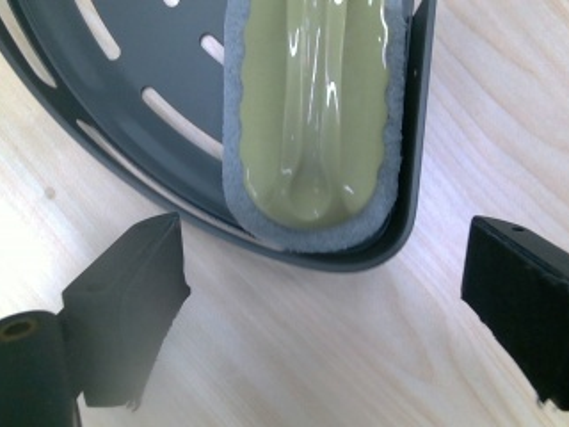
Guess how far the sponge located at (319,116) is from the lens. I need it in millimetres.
149
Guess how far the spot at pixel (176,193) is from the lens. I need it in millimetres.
199
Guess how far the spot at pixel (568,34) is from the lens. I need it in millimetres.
184
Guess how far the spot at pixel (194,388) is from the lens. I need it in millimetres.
208
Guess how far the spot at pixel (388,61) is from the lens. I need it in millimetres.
153
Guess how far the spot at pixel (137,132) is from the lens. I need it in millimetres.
199
